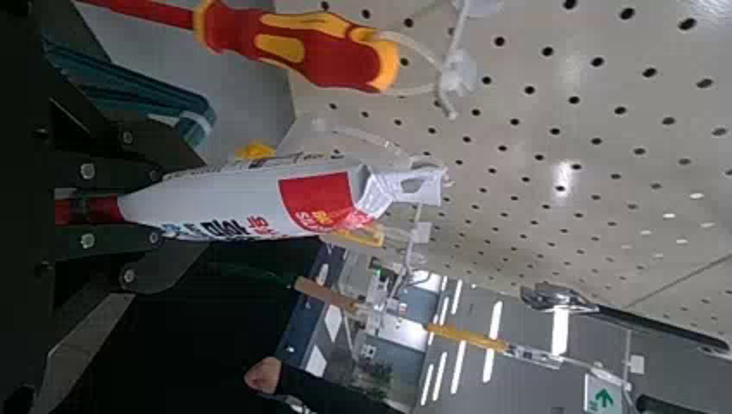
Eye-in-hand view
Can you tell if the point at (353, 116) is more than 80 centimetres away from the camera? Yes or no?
no
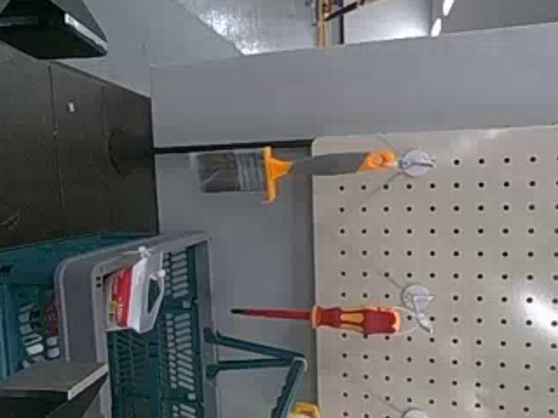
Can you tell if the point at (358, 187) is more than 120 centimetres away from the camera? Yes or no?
no
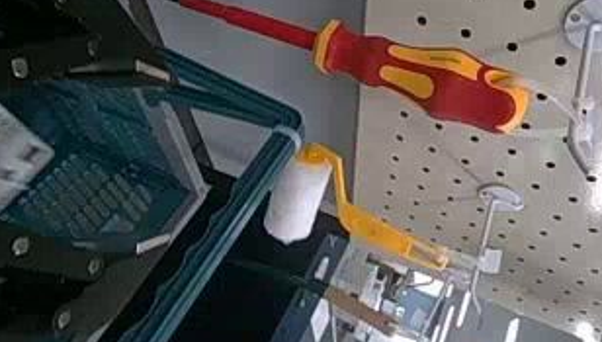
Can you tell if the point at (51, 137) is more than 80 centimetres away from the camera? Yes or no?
no
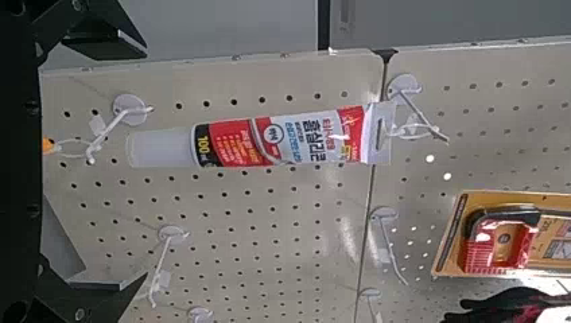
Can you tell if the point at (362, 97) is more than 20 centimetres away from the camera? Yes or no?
yes
